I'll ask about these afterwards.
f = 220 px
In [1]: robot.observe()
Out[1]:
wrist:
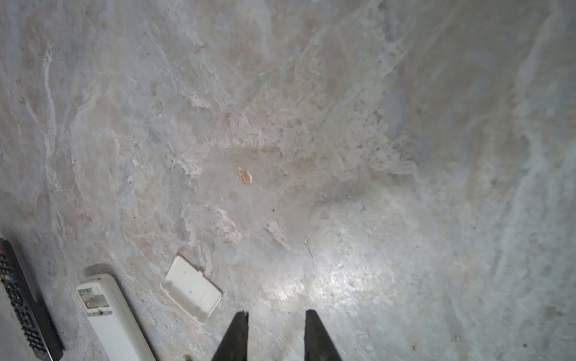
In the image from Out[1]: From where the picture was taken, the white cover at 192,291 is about 178 millimetres away.
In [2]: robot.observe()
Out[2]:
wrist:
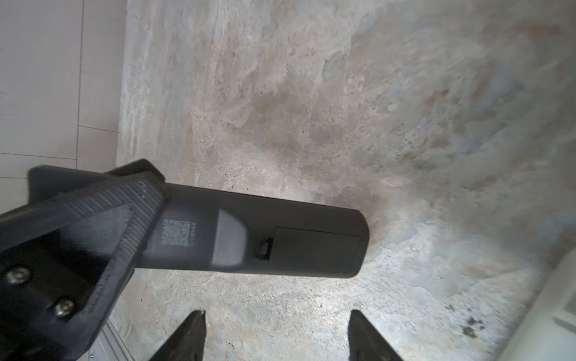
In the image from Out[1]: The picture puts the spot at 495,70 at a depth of 100 millimetres.
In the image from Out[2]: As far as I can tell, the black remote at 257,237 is 116 millimetres from the camera.
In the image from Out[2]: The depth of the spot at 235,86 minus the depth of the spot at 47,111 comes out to -129 millimetres.
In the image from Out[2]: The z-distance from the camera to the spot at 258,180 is 212 millimetres.
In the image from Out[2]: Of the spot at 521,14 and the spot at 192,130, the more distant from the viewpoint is the spot at 192,130.
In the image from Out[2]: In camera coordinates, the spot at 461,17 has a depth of 138 millimetres.
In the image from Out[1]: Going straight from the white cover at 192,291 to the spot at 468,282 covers 187 millimetres.
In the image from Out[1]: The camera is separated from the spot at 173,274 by 180 millimetres.
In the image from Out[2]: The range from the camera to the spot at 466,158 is 134 millimetres.
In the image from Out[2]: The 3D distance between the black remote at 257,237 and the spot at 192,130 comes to 205 millimetres.
